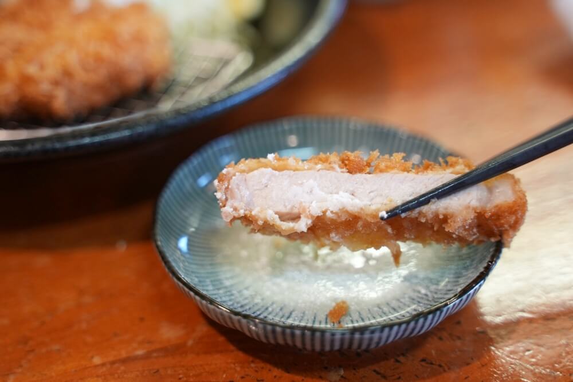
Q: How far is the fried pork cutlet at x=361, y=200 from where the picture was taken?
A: It's roughly 220 mm from the lens.
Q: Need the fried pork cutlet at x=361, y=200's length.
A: It's about 86 mm long.
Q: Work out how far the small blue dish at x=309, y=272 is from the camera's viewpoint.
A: I'd estimate 233 mm.
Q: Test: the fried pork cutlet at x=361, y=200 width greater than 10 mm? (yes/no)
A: Yes.
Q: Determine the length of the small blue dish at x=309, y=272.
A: Looks like 96 mm.
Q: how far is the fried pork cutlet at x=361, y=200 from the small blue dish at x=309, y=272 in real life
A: 29 mm
